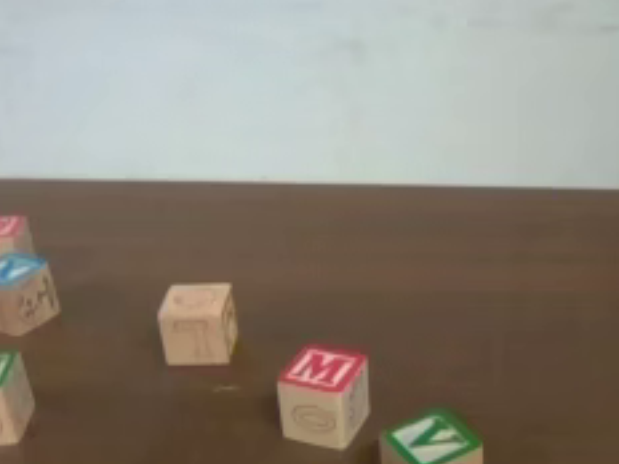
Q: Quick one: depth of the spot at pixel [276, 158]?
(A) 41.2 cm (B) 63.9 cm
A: B
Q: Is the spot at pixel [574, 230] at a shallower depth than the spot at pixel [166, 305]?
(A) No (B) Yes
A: A
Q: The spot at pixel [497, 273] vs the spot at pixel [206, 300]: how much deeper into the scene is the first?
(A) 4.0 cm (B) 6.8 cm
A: B
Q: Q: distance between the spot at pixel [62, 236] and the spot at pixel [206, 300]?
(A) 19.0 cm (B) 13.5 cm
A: A
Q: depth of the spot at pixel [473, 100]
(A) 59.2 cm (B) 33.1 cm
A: A
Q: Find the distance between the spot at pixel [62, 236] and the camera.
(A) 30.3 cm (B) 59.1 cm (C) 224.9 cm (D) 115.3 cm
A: B
